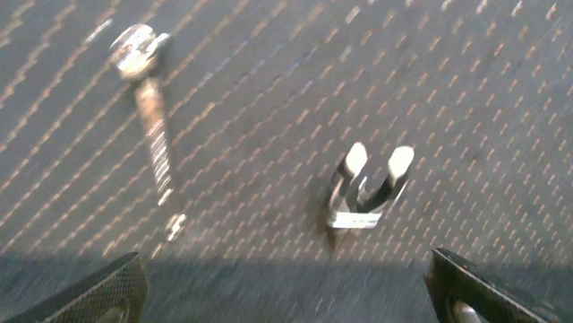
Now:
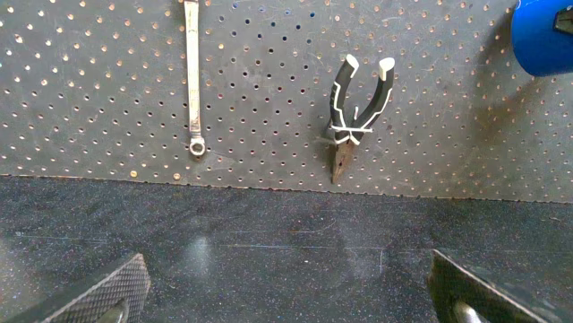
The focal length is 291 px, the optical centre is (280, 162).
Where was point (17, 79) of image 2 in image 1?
out of view
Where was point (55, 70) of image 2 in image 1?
out of view
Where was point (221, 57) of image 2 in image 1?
[189, 138]
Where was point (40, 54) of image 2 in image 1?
out of view
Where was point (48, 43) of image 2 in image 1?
out of view
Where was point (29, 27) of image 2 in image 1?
out of view
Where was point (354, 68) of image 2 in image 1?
[358, 168]
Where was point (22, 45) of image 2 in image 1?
out of view
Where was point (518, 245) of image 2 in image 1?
out of view
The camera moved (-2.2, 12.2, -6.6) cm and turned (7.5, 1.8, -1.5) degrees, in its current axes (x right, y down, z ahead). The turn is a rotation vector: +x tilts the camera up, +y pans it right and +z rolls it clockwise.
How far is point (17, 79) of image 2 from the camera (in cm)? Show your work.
Match in image 1: out of view, so can't triangulate
Depth ≈ 30.9 cm
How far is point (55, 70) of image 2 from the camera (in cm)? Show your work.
Match in image 1: out of view, so can't triangulate
Depth ≈ 30.8 cm
